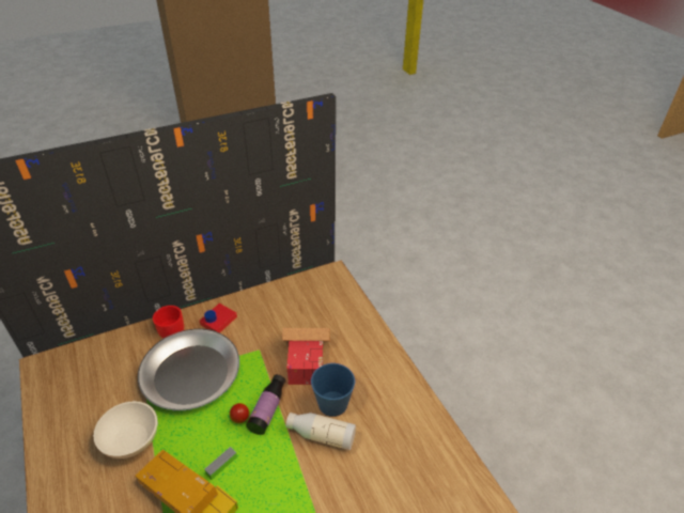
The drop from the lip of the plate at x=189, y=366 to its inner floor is 0.026m.
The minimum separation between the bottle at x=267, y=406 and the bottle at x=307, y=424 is 0.036m.
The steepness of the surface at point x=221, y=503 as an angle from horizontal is 0°.
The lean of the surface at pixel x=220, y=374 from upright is 89°.
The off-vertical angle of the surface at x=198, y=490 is 78°.
